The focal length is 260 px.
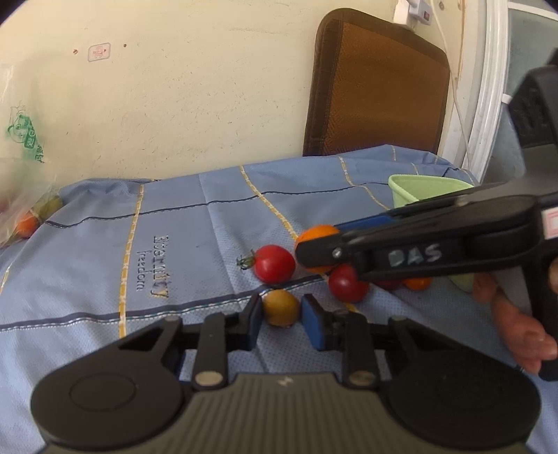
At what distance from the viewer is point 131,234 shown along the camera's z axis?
0.235 meters

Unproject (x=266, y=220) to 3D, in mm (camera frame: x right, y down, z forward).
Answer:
(-20, -20, 267)

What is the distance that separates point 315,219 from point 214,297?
147 millimetres

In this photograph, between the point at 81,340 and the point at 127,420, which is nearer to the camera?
the point at 127,420

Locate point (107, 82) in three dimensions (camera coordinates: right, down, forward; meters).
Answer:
(-0.243, -0.215, 0.242)

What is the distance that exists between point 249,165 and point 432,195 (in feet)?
0.894

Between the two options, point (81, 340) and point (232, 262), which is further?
point (232, 262)

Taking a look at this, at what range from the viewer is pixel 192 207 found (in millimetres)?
295

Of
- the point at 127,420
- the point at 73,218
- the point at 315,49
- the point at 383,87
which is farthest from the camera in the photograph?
the point at 383,87

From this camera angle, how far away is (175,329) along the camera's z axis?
0.084 metres

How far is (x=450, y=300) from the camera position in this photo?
0.182m

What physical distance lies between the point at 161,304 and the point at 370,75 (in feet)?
1.485

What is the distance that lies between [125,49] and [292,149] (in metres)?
0.316

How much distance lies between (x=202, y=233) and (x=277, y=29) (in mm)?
316

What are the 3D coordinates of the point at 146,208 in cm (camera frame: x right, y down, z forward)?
(-17.2, -3.9, 28.7)

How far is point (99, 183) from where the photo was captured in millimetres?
302

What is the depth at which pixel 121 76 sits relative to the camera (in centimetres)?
24.7

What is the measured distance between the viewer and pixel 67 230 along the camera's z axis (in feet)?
0.741

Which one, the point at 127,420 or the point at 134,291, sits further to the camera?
the point at 134,291

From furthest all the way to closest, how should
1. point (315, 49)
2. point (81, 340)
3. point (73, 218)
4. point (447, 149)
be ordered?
1. point (447, 149)
2. point (315, 49)
3. point (73, 218)
4. point (81, 340)

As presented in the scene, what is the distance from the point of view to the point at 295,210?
286mm

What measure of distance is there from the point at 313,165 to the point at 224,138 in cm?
14.5

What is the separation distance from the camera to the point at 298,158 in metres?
0.403
